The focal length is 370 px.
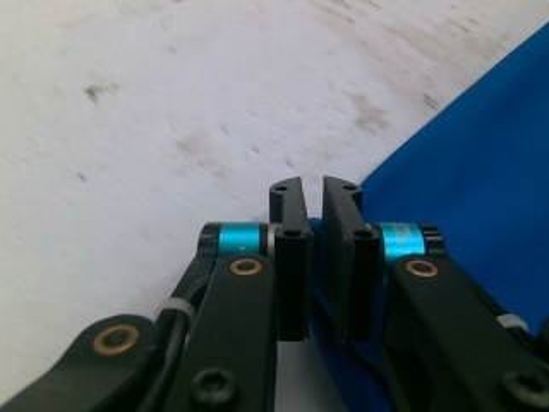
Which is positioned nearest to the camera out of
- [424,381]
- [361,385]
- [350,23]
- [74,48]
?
[424,381]

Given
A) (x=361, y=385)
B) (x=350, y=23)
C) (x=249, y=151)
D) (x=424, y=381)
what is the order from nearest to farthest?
1. (x=424, y=381)
2. (x=361, y=385)
3. (x=249, y=151)
4. (x=350, y=23)

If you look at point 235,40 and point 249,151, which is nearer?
point 249,151

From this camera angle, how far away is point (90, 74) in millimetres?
163

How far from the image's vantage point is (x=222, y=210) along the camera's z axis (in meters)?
0.132

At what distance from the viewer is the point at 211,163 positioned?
142 millimetres

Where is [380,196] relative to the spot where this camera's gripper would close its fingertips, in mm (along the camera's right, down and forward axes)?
(23, -5, 9)

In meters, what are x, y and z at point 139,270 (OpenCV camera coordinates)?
(-0.043, 0.020, 0.119)

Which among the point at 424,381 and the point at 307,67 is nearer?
the point at 424,381

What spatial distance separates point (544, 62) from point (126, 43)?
192 mm

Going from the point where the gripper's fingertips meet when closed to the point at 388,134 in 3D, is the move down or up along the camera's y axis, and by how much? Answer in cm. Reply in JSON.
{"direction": "up", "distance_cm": 3.2}

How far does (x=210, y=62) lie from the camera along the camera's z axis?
172mm

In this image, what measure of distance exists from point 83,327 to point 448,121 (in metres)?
0.144

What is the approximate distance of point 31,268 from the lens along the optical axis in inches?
4.61

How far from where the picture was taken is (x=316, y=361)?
9.5 centimetres

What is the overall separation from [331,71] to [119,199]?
0.110 meters

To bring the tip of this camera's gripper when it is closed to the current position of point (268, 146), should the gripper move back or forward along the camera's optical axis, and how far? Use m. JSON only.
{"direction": "forward", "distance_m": 0.036}

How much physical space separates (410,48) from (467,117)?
61 mm

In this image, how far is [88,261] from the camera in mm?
119

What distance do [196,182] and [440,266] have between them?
91 millimetres

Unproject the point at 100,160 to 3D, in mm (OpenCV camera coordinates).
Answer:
(-65, -17, 140)

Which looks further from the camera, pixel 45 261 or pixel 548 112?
pixel 548 112

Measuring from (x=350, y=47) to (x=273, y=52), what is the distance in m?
0.039

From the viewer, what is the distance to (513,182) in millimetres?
123

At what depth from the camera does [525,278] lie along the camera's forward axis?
101 mm

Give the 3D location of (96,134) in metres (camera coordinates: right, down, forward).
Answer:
(-0.069, -0.028, 0.146)

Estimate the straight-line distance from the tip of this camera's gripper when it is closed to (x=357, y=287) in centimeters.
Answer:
3.4
